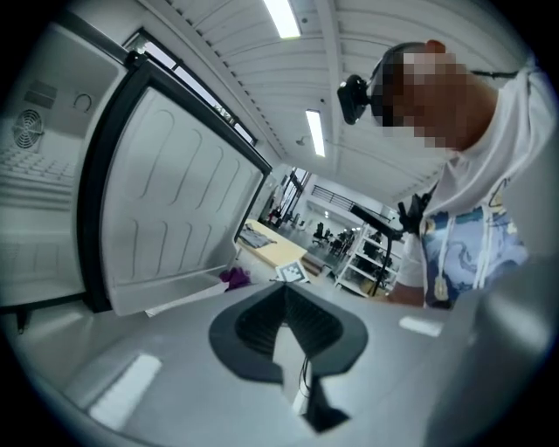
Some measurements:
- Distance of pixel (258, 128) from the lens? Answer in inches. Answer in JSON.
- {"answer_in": 109.8}
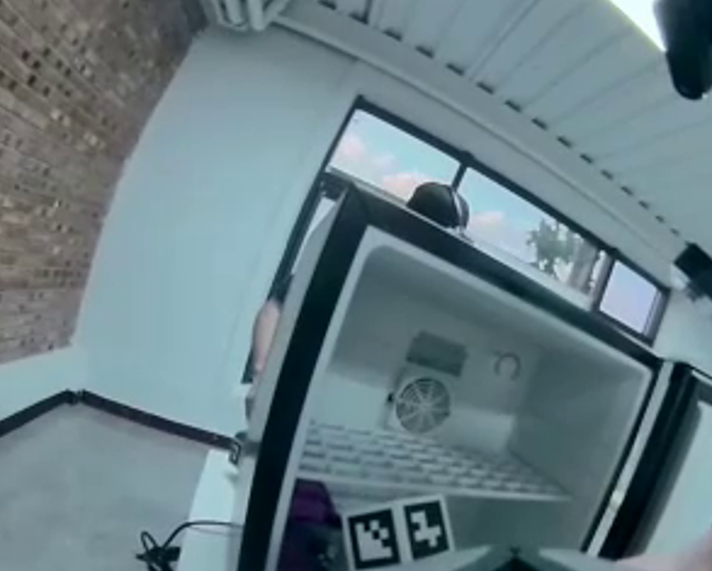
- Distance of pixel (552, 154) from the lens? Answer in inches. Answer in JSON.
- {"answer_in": 97.2}
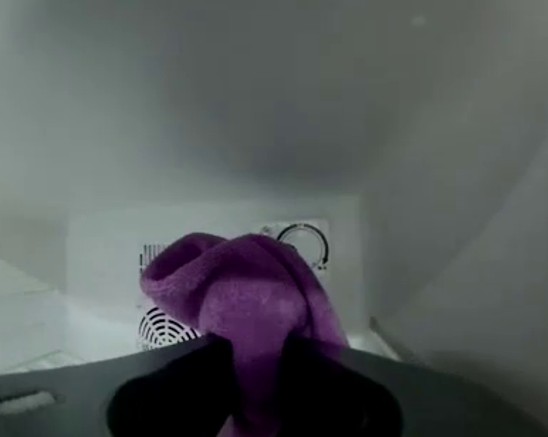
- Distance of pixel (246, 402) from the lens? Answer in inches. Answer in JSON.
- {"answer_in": 3.4}
